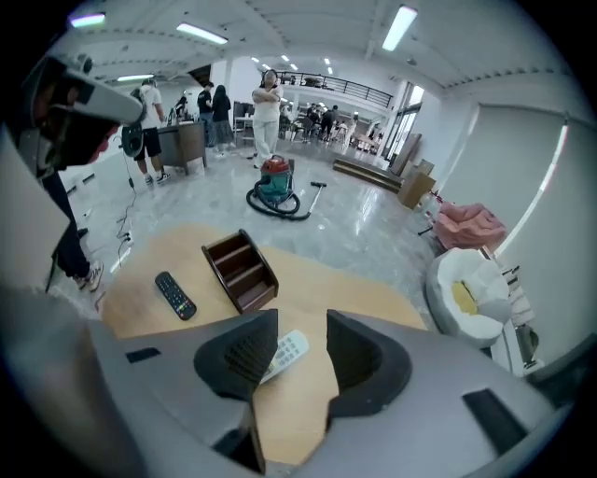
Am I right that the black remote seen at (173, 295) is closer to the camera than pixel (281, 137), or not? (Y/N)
Y

